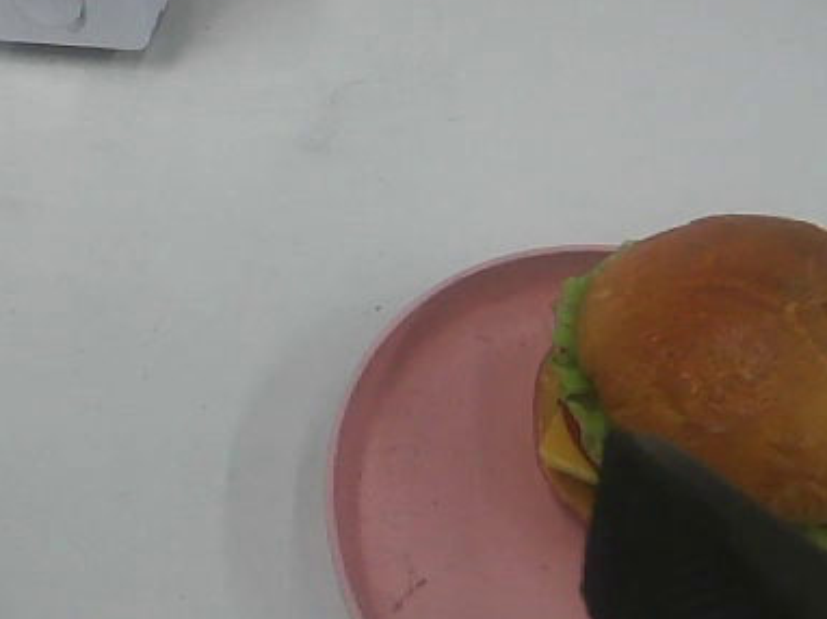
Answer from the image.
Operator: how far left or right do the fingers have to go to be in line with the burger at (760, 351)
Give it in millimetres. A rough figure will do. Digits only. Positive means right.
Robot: 141
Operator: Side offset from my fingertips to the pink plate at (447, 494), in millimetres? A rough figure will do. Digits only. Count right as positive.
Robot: 66
